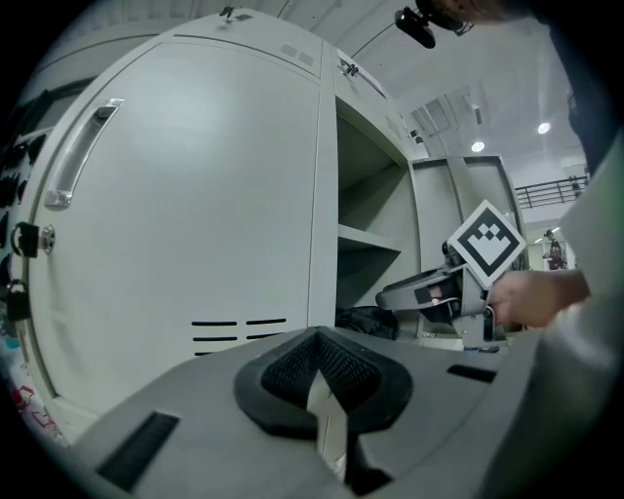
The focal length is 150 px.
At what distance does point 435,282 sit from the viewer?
0.142 meters

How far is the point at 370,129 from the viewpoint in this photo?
0.228 meters

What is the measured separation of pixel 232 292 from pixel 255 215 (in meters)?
0.057

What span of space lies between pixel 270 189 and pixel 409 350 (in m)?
0.145

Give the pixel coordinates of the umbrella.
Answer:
[367, 319]

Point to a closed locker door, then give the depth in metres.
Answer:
(185,214), 0.076 metres

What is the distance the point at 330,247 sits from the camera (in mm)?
136

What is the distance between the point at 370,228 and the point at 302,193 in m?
0.340

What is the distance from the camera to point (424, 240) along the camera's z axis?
28.2 cm

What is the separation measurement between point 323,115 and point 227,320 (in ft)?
0.783

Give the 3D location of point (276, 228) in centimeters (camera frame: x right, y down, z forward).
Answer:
(-2.8, -1.7, 11.0)

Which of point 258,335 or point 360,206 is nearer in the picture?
point 258,335

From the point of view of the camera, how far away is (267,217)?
0.350 feet

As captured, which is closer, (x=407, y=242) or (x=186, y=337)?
(x=186, y=337)

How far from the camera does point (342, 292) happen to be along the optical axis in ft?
1.587

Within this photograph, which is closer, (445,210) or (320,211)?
(320,211)

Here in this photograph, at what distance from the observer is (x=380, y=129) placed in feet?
0.764

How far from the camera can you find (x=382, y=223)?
37.9 centimetres

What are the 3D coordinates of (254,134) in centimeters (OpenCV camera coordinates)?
(-5.0, -10.0, 10.3)
